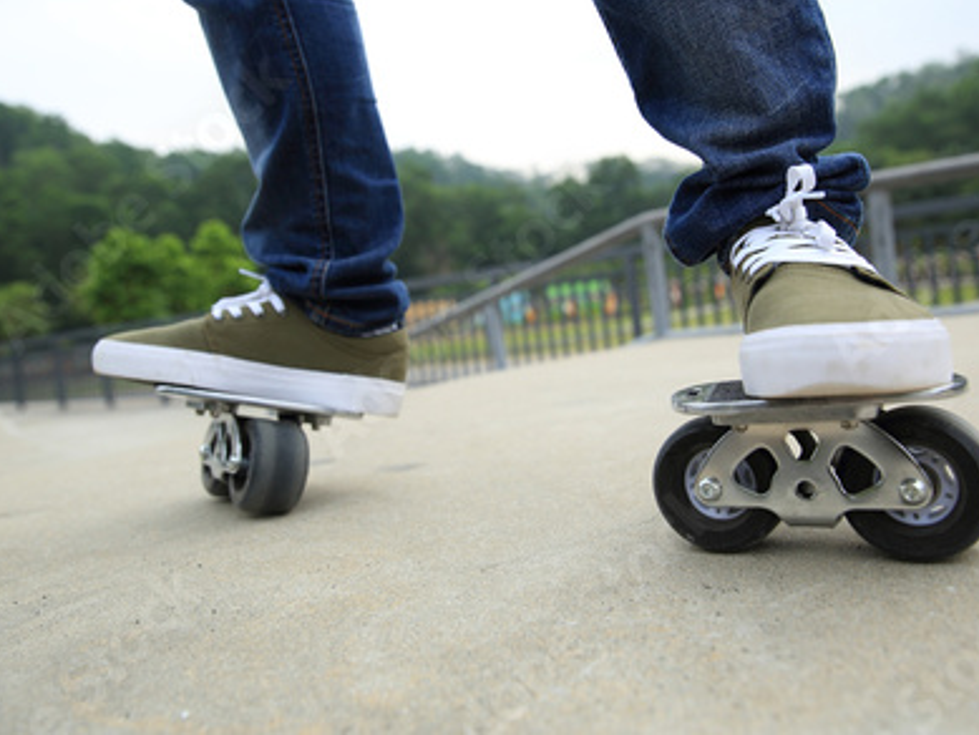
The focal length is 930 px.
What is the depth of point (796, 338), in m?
0.446
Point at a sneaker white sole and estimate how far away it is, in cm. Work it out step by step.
Position in the image: (247, 378)
Edge pixels: (94, 356), (401, 401)
Apparent span = sqrt((401 - 94)^2 + (401 - 356)^2) = 310 px
Real span ≈ 23.6 cm
Distance from the camera = focal length * real span / apparent span = 930 * 23.6 / 310 = 70.8 cm
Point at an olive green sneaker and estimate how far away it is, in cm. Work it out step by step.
Position in the image: (265, 356)
Edge pixels: (99, 343), (406, 371)
Apparent span = sqrt((406 - 99)^2 + (371 - 343)^2) = 308 px
Real span ≈ 23.5 cm
Distance from the camera = focal length * real span / apparent span = 930 * 23.5 / 308 = 71.0 cm
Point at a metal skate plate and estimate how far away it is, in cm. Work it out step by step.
Position in the image: (794, 409)
Edge pixels: (673, 406), (965, 388)
Apparent span = sqrt((965 - 673)^2 + (406 - 388)^2) = 293 px
Real span ≈ 14.5 cm
Distance from the camera = focal length * real span / apparent span = 930 * 14.5 / 293 = 46.0 cm
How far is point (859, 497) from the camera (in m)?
0.459
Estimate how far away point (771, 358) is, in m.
0.451
